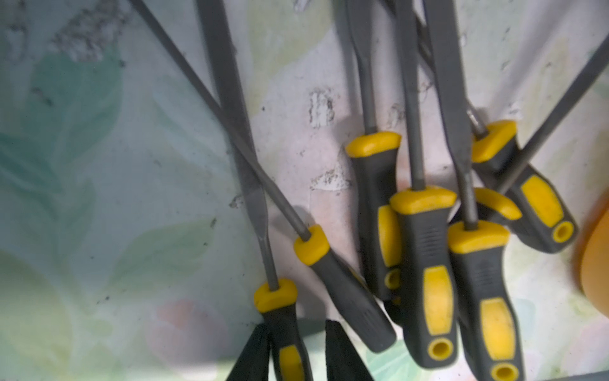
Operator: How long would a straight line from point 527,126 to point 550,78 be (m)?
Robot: Approximately 0.016 metres
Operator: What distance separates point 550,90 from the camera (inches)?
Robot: Approximately 3.2 inches
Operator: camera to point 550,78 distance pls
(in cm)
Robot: Approximately 7.9 centimetres
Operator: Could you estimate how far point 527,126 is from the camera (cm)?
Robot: Approximately 8.3 centimetres
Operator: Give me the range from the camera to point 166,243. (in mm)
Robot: Approximately 76 millimetres
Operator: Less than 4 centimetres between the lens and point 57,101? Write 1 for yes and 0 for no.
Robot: 0
